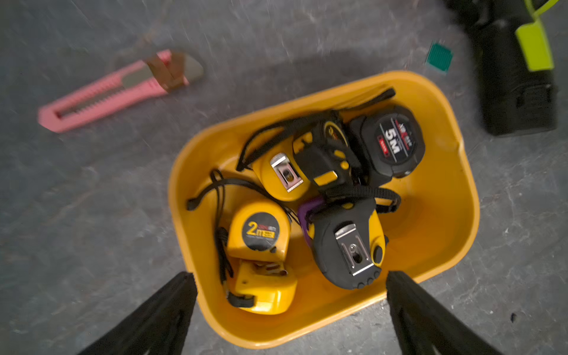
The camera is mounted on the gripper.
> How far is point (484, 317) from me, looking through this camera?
240 millimeters
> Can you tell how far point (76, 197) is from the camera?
204 millimeters
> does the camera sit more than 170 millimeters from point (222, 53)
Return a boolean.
true
